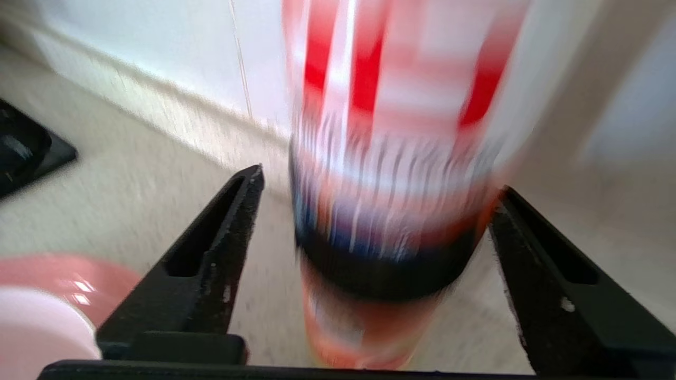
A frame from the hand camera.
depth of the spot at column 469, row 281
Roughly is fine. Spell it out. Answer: one hundred ninety-eight millimetres
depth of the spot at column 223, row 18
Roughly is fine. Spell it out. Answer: two hundred ten millimetres
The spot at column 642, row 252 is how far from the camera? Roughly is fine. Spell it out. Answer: one hundred fifty-one millimetres
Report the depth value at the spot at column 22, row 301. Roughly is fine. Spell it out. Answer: one hundred forty-six millimetres
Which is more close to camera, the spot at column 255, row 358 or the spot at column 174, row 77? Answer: the spot at column 255, row 358
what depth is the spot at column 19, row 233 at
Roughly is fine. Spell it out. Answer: two hundred sixteen millimetres
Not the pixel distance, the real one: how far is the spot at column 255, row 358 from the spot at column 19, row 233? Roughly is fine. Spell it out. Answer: one hundred seventy-six millimetres
